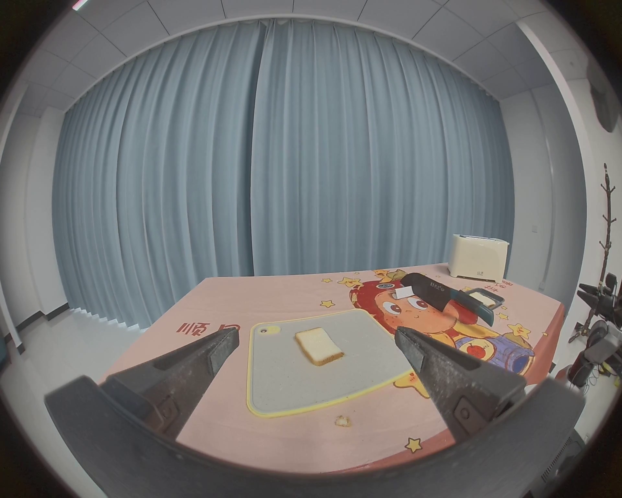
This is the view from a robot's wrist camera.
> depth from camera for the board located at (x=363, y=364)
Answer in meters.
0.226 meters
> Find the depth of the spot at pixel (x=435, y=278). Answer in meters.
0.543 meters
> The spot at pixel (x=435, y=278) and the board located at (x=363, y=364): distance? Answer in meters.
0.505 meters
